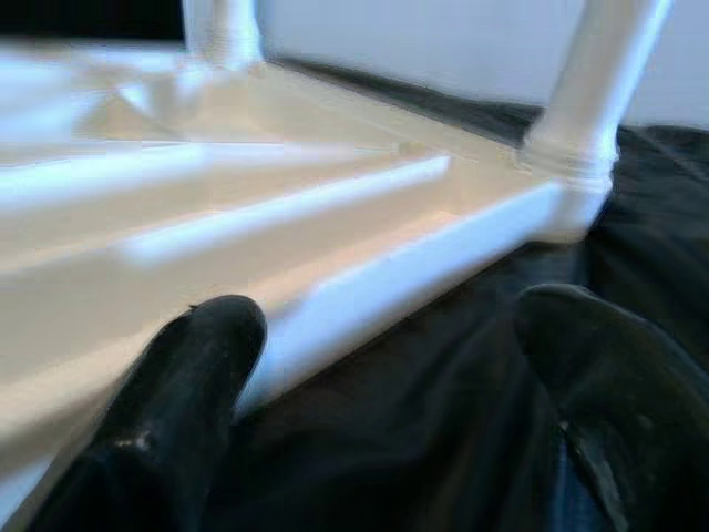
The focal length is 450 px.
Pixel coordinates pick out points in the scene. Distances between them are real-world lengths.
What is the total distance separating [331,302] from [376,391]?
0.032m

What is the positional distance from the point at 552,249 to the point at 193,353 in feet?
0.715

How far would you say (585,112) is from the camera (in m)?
0.230

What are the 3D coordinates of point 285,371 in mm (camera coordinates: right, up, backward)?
(-20, -33, -131)

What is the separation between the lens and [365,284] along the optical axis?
0.143m

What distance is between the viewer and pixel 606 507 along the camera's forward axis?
7.2 cm

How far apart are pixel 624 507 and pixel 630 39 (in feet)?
0.724

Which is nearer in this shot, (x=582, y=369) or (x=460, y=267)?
(x=582, y=369)

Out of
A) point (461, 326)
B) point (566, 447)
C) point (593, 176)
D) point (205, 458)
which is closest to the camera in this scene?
point (205, 458)

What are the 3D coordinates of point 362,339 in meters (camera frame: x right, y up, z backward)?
(0.003, -0.028, -0.159)

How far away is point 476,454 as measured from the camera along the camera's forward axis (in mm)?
117

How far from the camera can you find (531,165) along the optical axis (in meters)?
0.246

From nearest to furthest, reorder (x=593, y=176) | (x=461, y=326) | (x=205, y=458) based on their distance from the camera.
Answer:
(x=205, y=458) < (x=461, y=326) < (x=593, y=176)

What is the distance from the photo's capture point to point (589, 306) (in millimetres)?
81

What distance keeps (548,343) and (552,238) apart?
0.177 metres

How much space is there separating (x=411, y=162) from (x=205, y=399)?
0.582 ft

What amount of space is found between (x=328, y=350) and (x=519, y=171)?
0.162 metres

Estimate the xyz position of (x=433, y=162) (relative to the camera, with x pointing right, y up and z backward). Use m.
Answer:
(0.041, 0.050, -0.231)

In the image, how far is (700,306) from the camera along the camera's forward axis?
0.205 metres

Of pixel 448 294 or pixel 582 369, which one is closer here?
pixel 582 369

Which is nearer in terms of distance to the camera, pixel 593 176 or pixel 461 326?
pixel 461 326

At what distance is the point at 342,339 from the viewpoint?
14.8 centimetres

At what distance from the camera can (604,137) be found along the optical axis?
233 millimetres
